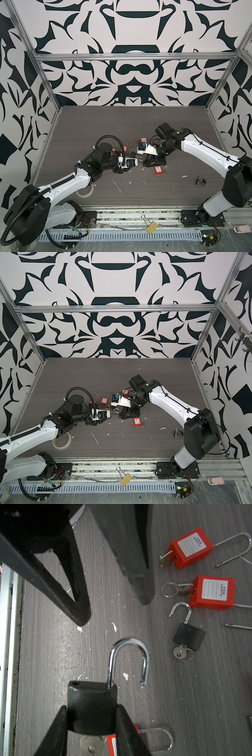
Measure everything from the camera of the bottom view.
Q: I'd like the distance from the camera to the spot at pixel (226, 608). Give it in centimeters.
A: 25 centimeters.
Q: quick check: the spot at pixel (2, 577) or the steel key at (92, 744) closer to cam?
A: The steel key at (92, 744).
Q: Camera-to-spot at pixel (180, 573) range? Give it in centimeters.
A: 26 centimeters.
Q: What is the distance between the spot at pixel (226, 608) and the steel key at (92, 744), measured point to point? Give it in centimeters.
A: 25 centimeters.
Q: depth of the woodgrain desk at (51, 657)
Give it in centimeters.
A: 23 centimeters.
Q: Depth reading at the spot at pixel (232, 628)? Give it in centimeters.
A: 25 centimeters.
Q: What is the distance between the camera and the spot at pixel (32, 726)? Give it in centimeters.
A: 21 centimeters.
